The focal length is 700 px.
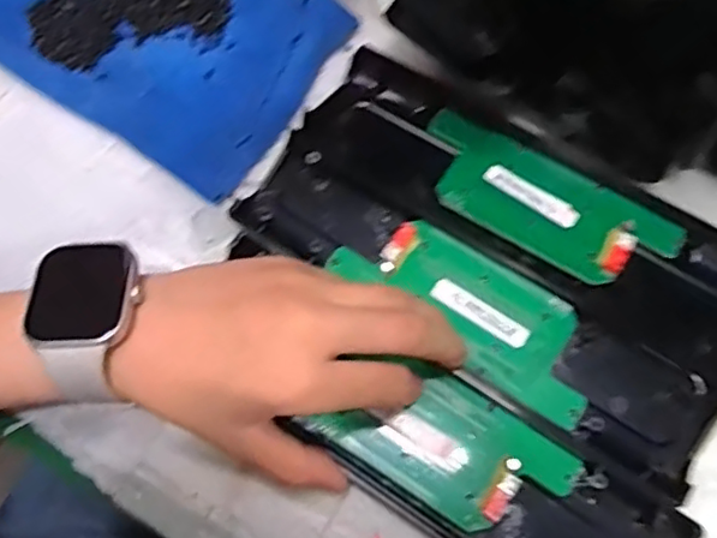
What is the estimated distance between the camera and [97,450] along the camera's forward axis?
13.12 inches

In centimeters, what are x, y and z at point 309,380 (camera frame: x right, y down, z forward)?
(-1.9, 4.2, 26.6)

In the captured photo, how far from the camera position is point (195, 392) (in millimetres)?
276

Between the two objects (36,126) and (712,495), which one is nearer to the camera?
(712,495)

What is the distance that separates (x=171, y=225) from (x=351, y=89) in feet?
0.394

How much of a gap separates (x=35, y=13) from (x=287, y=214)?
0.640 feet

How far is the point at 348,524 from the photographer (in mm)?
321

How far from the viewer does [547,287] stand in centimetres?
34.3

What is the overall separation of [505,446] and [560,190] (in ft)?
0.431

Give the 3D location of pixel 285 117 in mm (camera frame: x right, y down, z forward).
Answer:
(-40, -83, 384)

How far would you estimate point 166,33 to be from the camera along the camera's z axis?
399 millimetres

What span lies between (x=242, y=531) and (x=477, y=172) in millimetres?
208

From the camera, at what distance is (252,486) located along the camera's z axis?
1.079ft

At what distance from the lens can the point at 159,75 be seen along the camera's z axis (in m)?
0.390

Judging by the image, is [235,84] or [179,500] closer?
[179,500]

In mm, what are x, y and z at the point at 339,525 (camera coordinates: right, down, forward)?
(-9, 117, 321)

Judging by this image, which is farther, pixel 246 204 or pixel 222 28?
pixel 222 28

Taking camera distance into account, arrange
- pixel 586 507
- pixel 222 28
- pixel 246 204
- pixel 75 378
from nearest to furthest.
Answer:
pixel 75 378
pixel 586 507
pixel 246 204
pixel 222 28

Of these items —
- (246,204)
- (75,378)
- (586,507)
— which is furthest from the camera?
(246,204)

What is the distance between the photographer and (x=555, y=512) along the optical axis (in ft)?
1.041

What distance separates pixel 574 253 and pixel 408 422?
0.116 meters

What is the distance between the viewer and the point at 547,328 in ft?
1.108

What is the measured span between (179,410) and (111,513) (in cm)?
24.9
